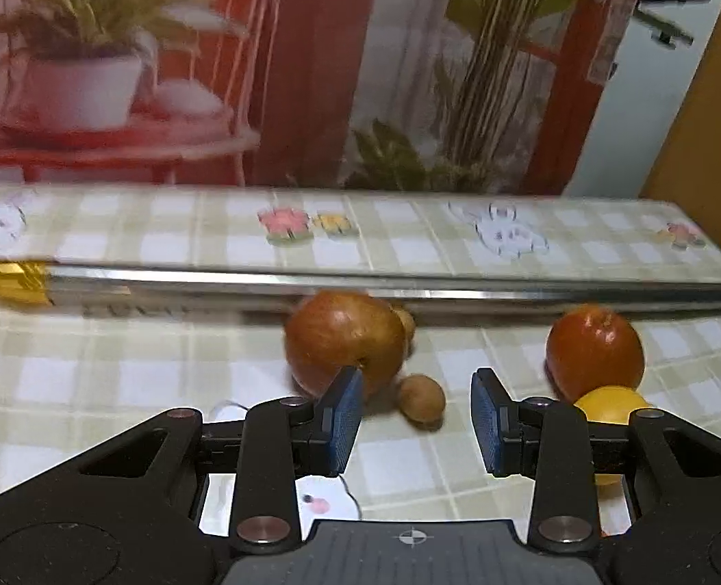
estimated 3D distance, pixel (680, 438) to pixel (409, 229) = 40.2 centimeters
which farther pixel (539, 10) or pixel (372, 250) = pixel (539, 10)
closer to viewer pixel (81, 375) vs pixel (229, 143) = pixel (81, 375)
lens-to-pixel (409, 229) distance = 46.8 centimeters
pixel (65, 225) camera range = 38.1 centimeters
distance camera to pixel (680, 438) = 7.6 centimeters
point-to-point distance pixel (372, 250)–pixel (65, 225) = 27.0 centimeters
line length pixel (81, 375) to pixel (229, 143) = 45.7 centimeters
